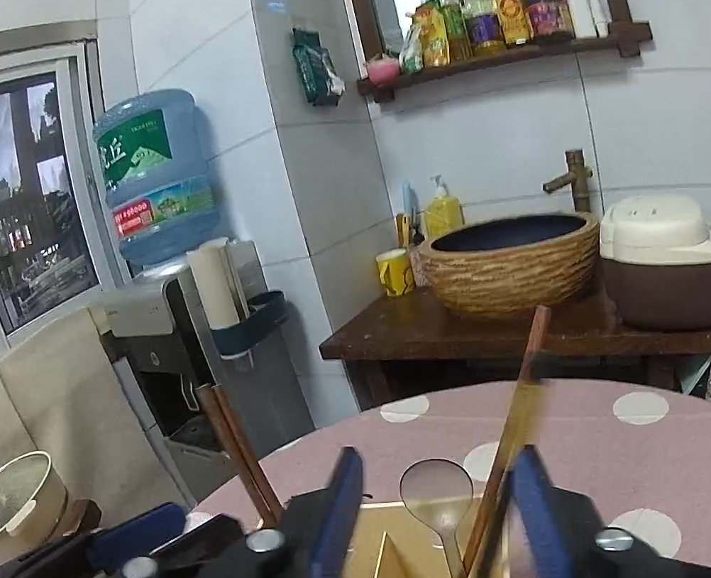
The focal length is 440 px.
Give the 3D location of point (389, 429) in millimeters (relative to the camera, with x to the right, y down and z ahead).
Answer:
(42, 185, 556)

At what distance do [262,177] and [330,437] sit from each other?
2.026 ft

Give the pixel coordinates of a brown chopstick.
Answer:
[538,343]

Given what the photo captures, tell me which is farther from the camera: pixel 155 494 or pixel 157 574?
pixel 155 494

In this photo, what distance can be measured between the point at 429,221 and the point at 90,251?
0.919 metres

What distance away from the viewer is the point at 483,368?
3.015 feet

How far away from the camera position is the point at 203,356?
880 millimetres

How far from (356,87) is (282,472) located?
1.019 m

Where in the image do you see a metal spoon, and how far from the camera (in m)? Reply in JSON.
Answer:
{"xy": [438, 492], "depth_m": 0.191}

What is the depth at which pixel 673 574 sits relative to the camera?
1.93 inches

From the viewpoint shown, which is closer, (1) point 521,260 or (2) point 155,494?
(1) point 521,260

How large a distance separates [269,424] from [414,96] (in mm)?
937

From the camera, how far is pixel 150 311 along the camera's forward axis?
85.6 centimetres

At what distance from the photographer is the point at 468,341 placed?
753mm

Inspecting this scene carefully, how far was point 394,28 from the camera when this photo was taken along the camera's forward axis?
43.20 inches

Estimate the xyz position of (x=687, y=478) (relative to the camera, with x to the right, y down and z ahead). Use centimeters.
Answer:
(31.0, 17.5, 29.5)

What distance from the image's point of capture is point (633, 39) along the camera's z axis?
73.3cm

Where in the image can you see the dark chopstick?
(504,456)

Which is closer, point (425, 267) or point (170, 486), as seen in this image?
point (425, 267)

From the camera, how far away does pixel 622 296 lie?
1.947 feet
